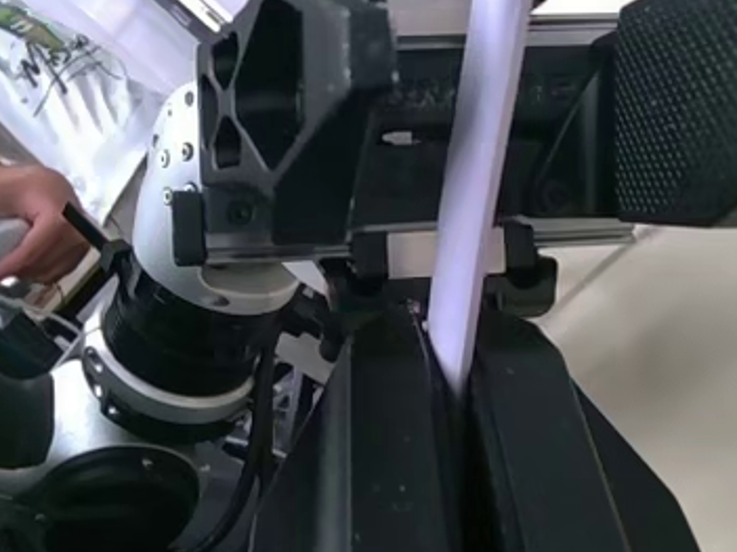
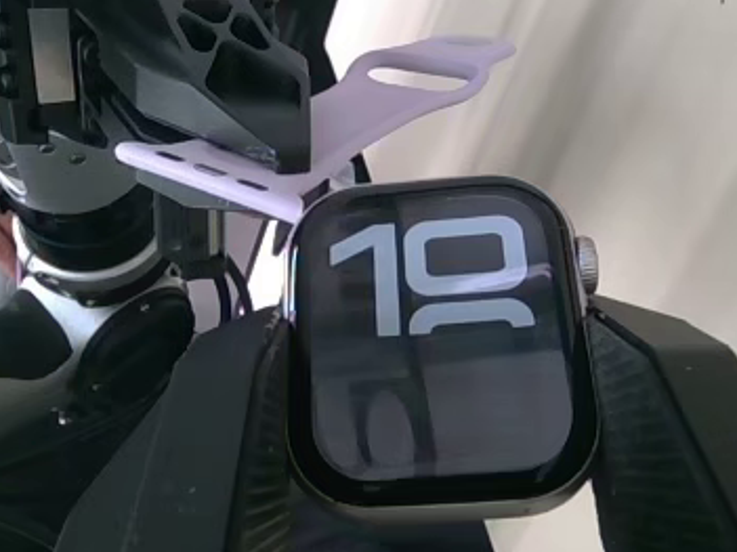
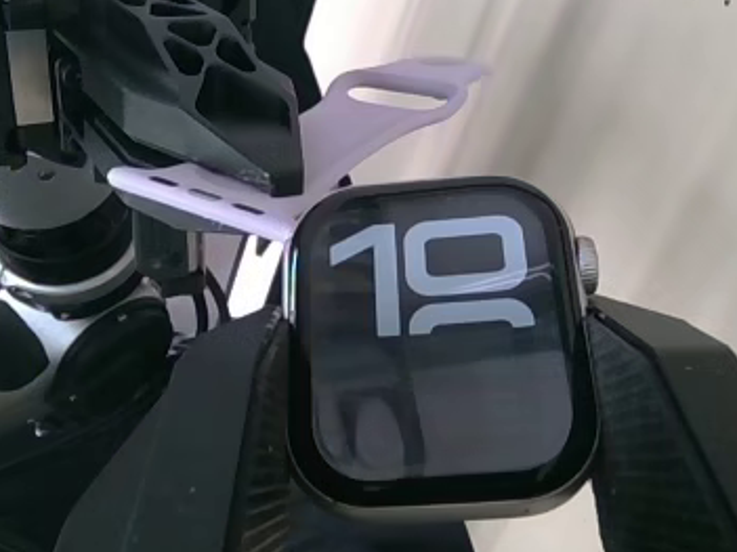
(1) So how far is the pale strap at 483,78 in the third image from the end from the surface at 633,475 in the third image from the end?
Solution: about 3.6 centimeters
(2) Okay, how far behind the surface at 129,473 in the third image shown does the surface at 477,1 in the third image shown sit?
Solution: about 27.1 centimeters
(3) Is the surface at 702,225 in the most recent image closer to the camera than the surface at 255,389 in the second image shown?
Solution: no
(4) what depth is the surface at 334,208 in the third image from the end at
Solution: about 9.6 centimeters
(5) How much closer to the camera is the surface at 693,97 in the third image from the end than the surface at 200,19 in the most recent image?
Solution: 6.6 centimeters
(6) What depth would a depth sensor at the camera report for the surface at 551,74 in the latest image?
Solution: about 26.4 centimeters
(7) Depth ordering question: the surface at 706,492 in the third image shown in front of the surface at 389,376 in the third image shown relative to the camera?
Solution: yes
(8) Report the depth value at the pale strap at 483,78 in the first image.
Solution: about 7.2 centimeters
